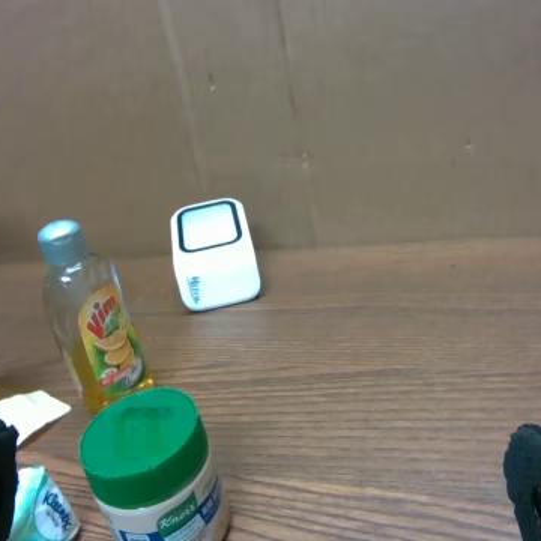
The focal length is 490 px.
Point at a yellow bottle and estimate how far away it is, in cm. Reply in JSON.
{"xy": [95, 335], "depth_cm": 37.2}
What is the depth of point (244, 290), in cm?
54.2
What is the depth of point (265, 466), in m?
0.331
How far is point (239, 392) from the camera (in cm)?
40.8
